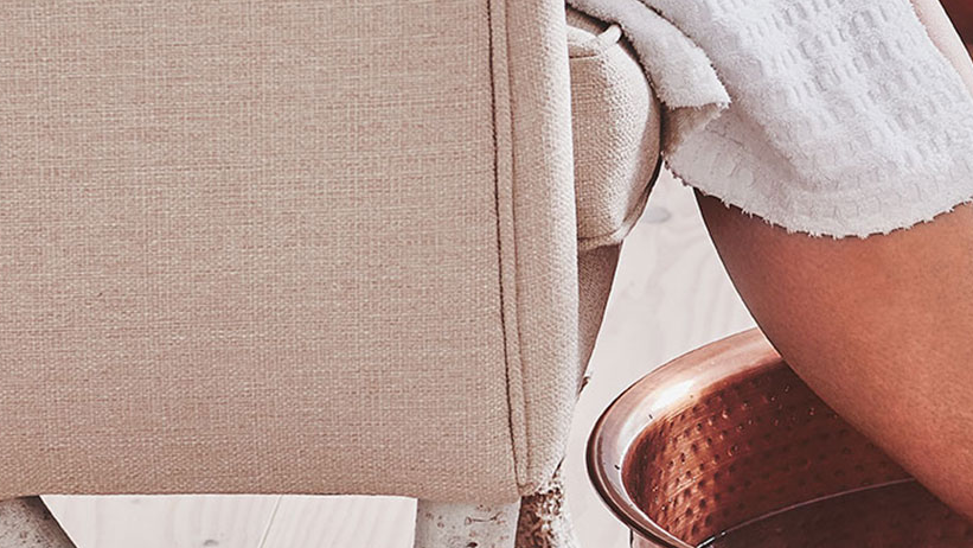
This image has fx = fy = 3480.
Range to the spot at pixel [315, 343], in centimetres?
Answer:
140.0
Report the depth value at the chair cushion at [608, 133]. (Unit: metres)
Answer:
1.474
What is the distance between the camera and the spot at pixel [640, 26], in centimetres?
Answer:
149.0
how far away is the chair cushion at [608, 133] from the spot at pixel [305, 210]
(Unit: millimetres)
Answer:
149
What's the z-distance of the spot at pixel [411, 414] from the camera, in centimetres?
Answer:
141.6
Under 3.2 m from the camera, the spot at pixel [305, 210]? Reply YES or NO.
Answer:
YES
